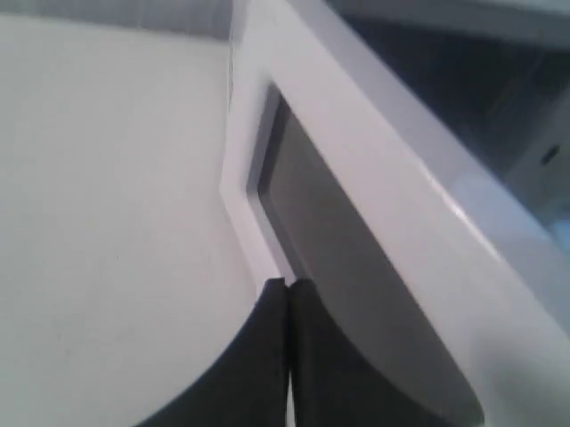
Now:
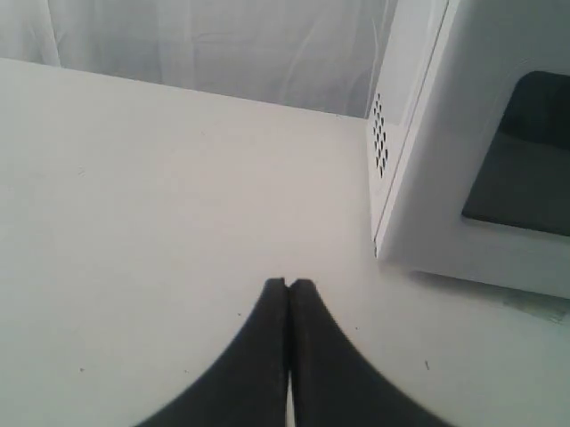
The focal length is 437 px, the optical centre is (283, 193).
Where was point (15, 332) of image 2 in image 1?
out of view
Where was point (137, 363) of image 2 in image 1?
[12, 334]
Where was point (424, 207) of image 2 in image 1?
[257, 169]
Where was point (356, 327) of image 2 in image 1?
[209, 268]
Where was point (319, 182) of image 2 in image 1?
[180, 122]
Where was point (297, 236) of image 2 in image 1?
[159, 185]
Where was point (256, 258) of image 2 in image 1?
[119, 214]
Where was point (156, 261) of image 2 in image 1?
[17, 231]
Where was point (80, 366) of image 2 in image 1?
out of view
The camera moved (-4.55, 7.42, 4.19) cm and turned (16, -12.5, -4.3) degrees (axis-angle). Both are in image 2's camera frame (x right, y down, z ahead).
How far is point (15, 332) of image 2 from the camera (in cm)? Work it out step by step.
In image 1: out of view, so can't triangulate
Depth by eye ≈ 28.6 cm
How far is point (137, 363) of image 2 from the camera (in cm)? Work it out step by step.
In image 1: (12, 334)
Lens distortion: small
With the camera's turn undone = (12, 334) rotated by (-16, 12.5, 4.3) degrees = (92, 442)
Disparity in y = 442 - 363 = 79 px
Pixels from centre = 442 - 193 = 249 px
Depth = (focal length × move down - pixels from centre × move ahead) / disparity = (437 × 7.42 - 249 × 4.19) / 79 = (3242.54 - 1043.31) / 79 = 2199.23 / 79 = 27.8 cm
